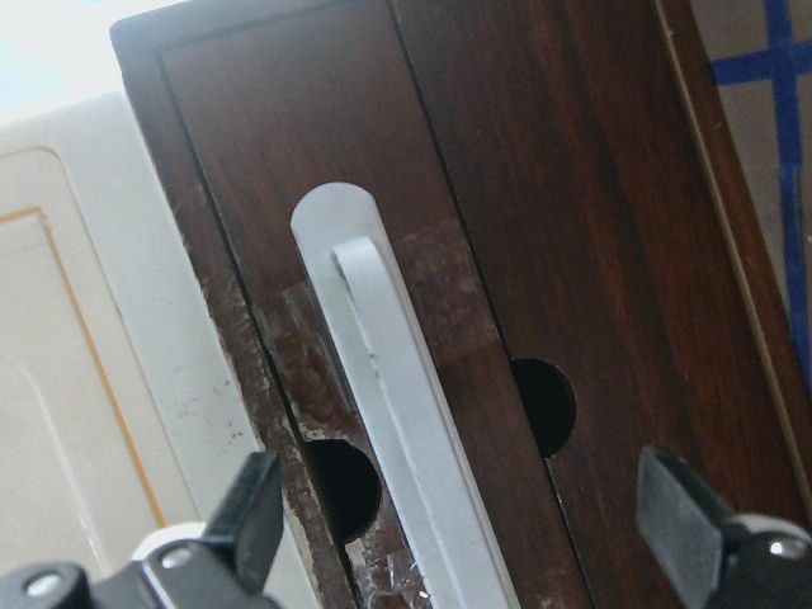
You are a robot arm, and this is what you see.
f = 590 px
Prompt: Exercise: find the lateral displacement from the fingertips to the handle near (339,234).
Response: Roughly 38 mm left for the handle near (339,234).

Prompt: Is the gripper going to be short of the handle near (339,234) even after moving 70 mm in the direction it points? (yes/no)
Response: No

